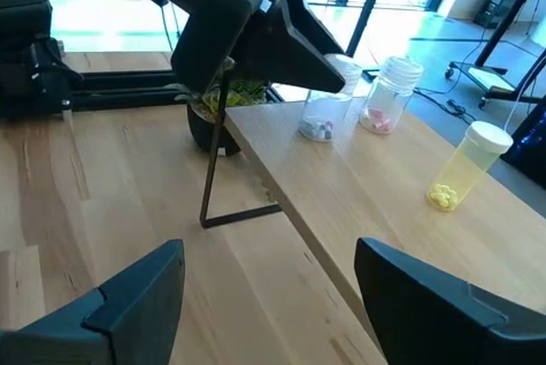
end effector aim correction toward the small bottle @ (487, 142): right: 141 millimetres, up: 3 millimetres
the small bottle @ (487, 142) forward distance from tips along the gripper's axis: 128 millimetres
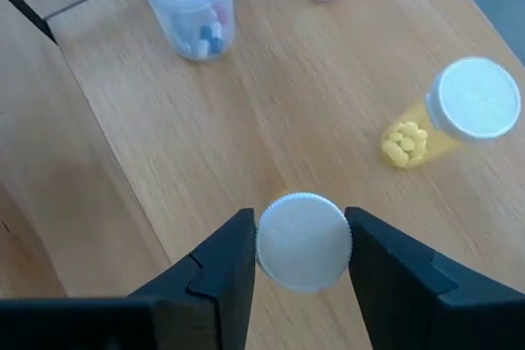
end effector aim correction toward the small bottle @ (467, 111): right: 48 millimetres, up: 32 millimetres
the small bottle @ (467, 111) forward distance from tips along the gripper's axis: 10 millimetres
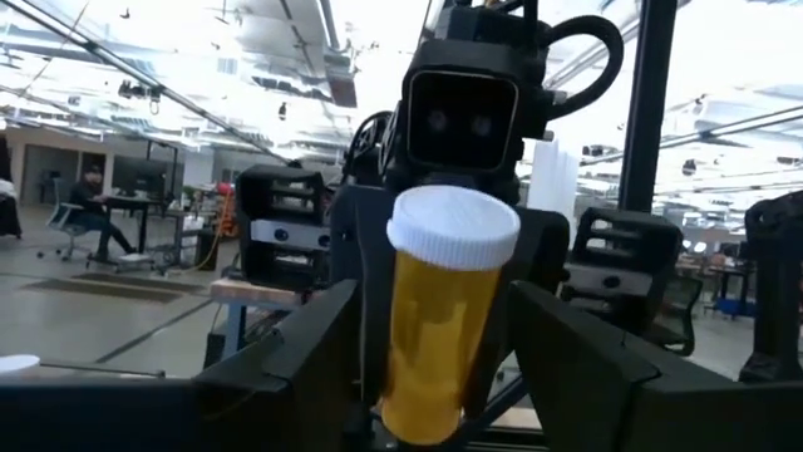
end effector aim correction toward the pale yellow medicine bottle @ (453, 226): right: 1 millimetre, up: 23 millimetres
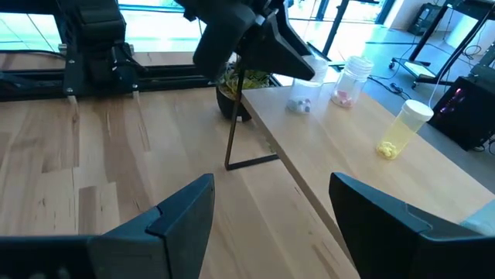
end effector aim correction toward the pale round cap @ (414, 108): right: 141 millimetres, up: 1 millimetre
